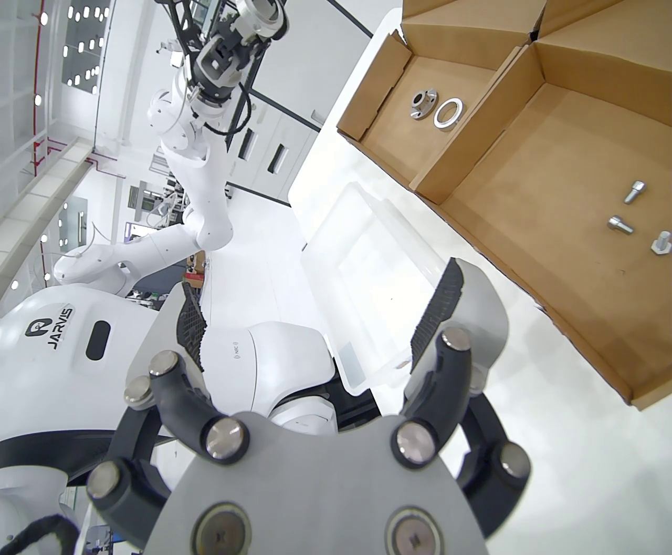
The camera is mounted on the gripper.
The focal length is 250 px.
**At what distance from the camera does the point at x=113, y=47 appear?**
about 402.9 cm

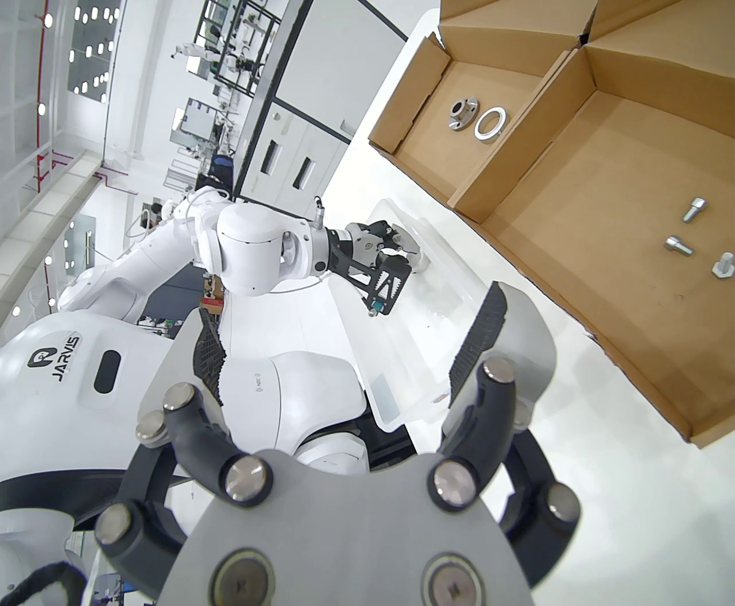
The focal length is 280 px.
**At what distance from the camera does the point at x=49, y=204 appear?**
about 470.0 cm

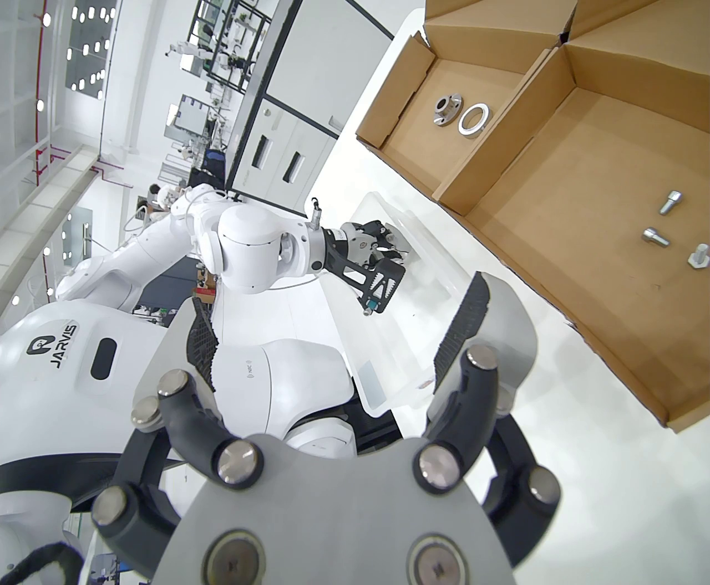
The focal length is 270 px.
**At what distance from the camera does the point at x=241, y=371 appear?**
about 49.4 cm

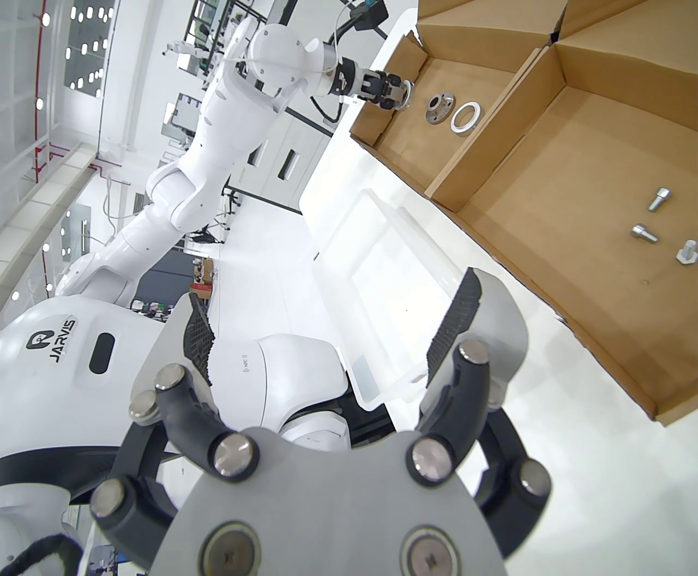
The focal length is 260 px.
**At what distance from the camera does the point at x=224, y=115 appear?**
about 37.1 cm

